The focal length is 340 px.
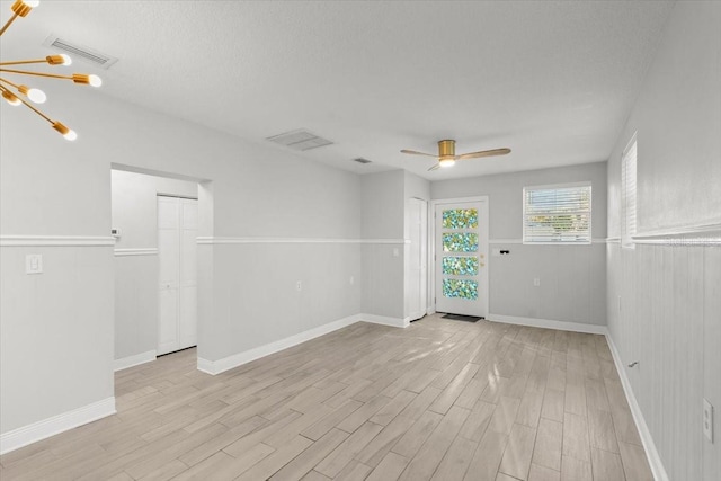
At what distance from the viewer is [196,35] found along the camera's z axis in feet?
6.66

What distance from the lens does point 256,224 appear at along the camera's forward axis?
4207 mm

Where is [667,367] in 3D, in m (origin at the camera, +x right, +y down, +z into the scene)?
(1.65, 0.68, 1.83)

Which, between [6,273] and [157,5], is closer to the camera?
[157,5]

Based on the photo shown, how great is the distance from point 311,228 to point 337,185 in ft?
3.14

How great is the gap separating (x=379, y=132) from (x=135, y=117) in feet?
7.71

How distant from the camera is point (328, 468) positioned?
7.04 feet

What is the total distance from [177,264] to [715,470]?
5.01m

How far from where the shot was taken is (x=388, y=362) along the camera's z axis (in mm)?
4004

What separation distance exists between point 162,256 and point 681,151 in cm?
495

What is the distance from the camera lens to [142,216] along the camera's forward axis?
412cm

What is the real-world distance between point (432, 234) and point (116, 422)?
535 cm

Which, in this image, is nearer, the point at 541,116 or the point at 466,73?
the point at 466,73

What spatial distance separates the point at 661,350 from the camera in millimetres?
1930

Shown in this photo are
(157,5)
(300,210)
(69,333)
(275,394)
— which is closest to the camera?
(157,5)

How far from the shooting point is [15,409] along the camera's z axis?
2.36m

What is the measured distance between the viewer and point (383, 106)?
3088mm

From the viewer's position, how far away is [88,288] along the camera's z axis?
2.75 m

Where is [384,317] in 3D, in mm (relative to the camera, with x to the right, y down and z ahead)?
(415, 1314, 5828)

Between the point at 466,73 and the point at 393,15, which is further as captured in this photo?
the point at 466,73

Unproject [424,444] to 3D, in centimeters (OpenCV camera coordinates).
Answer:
(45, 144, 239)

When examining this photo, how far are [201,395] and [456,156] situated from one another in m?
3.82

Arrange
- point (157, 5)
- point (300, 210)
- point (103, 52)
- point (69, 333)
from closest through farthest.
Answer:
point (157, 5) < point (103, 52) < point (69, 333) < point (300, 210)
